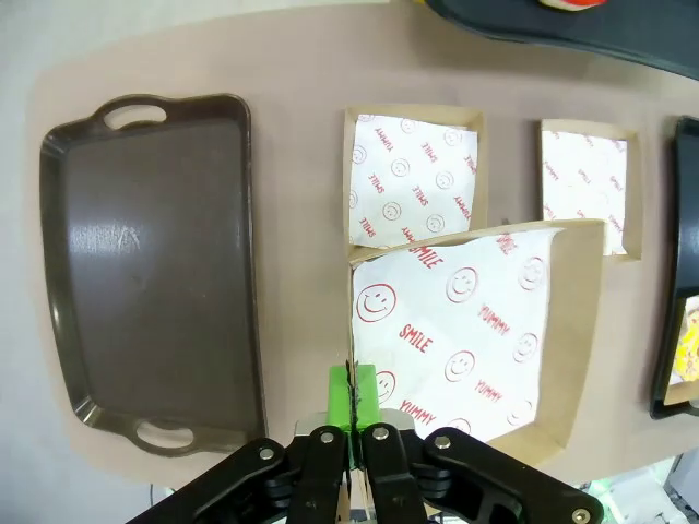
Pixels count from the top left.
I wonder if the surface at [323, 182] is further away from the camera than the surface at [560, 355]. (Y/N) Y
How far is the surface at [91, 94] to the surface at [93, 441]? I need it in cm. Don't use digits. forty-eight centimetres
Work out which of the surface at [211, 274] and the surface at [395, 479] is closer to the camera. the surface at [395, 479]
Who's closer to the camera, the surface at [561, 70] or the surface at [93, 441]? the surface at [561, 70]
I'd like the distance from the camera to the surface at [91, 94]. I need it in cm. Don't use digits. thirty-seven centimetres
